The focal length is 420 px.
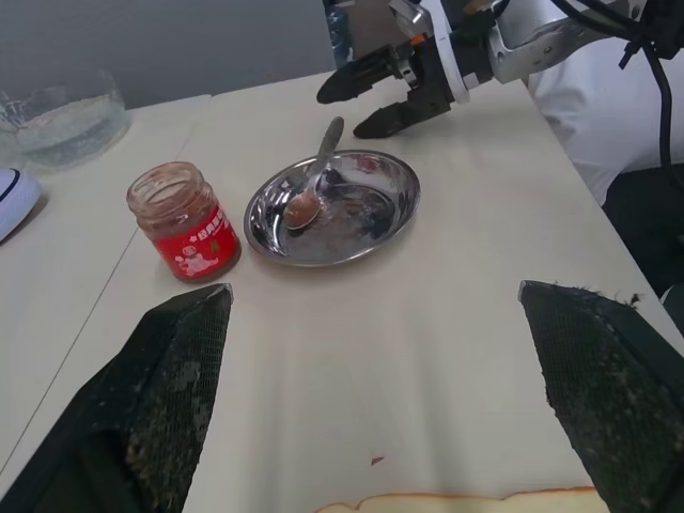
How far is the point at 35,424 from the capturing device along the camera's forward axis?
0.265m

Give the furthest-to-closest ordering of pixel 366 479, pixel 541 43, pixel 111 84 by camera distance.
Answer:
pixel 111 84 > pixel 541 43 > pixel 366 479

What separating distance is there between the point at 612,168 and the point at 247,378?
0.492 meters

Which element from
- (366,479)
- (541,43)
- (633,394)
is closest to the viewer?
(633,394)

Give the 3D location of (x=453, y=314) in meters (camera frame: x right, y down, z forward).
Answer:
(0.069, 0.035, 0.261)

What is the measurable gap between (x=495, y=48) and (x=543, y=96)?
7.73 inches

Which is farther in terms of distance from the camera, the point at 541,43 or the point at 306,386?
the point at 541,43

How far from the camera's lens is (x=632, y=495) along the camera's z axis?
6.4cm

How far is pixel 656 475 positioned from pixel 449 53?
322mm

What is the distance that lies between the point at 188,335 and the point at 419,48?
0.325 meters

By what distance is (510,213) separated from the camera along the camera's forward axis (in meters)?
0.313

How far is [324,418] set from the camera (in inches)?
9.13

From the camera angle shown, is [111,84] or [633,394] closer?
[633,394]

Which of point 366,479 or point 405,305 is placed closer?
point 366,479

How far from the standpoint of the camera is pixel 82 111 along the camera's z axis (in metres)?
0.521

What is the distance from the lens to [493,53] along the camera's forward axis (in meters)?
0.313

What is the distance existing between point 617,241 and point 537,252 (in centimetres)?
5.2

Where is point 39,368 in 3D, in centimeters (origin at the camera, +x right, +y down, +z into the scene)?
(-21.7, 7.9, 29.7)

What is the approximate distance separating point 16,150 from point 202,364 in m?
0.587

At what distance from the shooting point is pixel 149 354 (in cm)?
6.5

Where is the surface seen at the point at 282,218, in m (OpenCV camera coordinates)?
(-0.049, -0.033, 0.347)

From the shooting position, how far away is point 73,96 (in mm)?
575

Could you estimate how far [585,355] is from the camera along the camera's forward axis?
75mm
